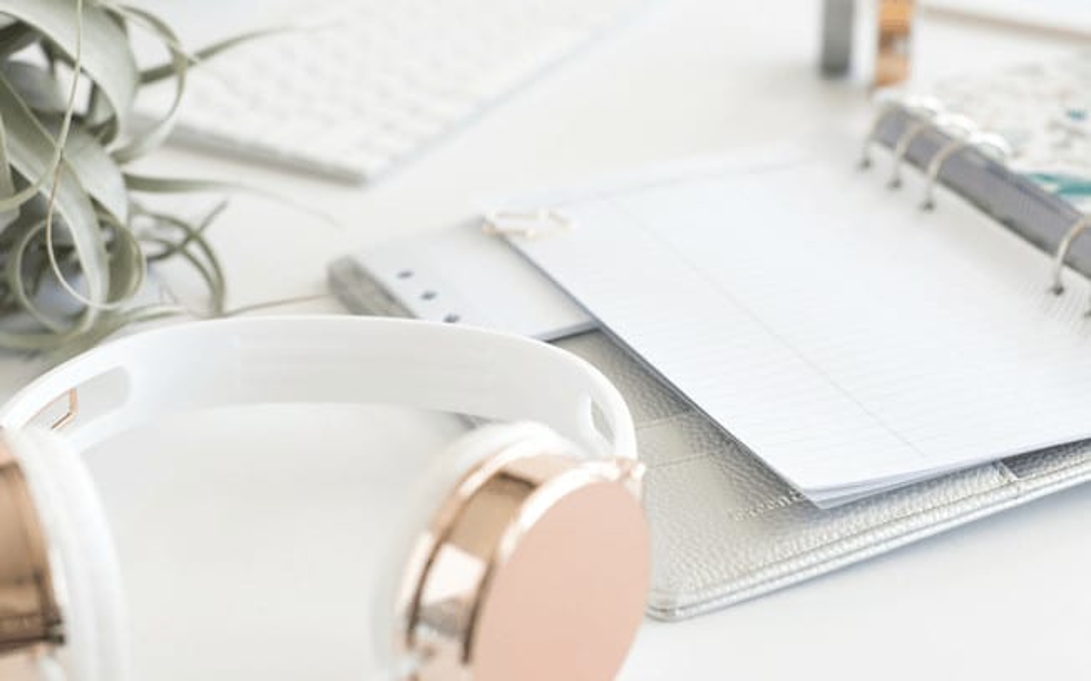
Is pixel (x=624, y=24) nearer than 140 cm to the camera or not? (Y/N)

Y.

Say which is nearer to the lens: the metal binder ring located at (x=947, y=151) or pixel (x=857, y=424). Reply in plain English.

In this photo, of the metal binder ring located at (x=947, y=151) and pixel (x=857, y=424), the one closer to the camera is pixel (x=857, y=424).

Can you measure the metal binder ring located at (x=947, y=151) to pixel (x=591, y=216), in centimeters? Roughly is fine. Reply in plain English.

A straight line from the metal binder ring located at (x=947, y=151) to pixel (x=591, y=216) would be 9 cm long.

